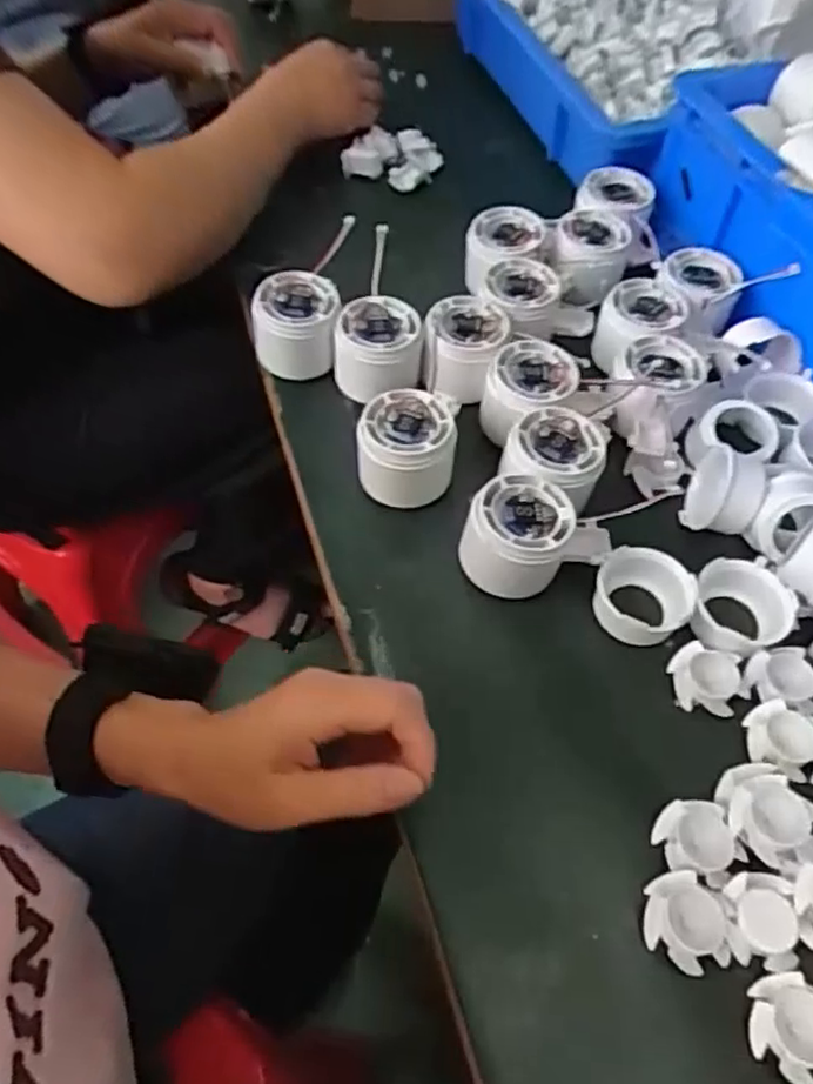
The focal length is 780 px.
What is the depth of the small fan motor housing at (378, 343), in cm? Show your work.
Edge pixels: (363, 296), (363, 405)
Actual size: about 7.3 cm
Size in pixels = 405 - 296 = 109 px
Depth = focal length * actual size / size in pixels = 780 * 7.3 / 109 = 52.2 cm
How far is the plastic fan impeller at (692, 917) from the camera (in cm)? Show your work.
Edge pixels: (687, 870), (687, 976)
Actual size: about 4.8 cm
Size in pixels = 976 - 870 = 106 px
Depth = focal length * actual size / size in pixels = 780 * 4.8 / 106 = 35.3 cm
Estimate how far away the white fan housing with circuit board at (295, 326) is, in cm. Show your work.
Edge pixels: (295, 270), (295, 382)
Actual size: about 7.6 cm
Size in pixels = 382 - 270 = 112 px
Depth = focal length * actual size / size in pixels = 780 * 7.6 / 112 = 52.9 cm
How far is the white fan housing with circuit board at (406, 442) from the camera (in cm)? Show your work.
Edge pixels: (406, 388), (406, 510)
Actual size: about 7.5 cm
Size in pixels = 510 - 388 = 122 px
Depth = focal length * actual size / size in pixels = 780 * 7.5 / 122 = 48.0 cm
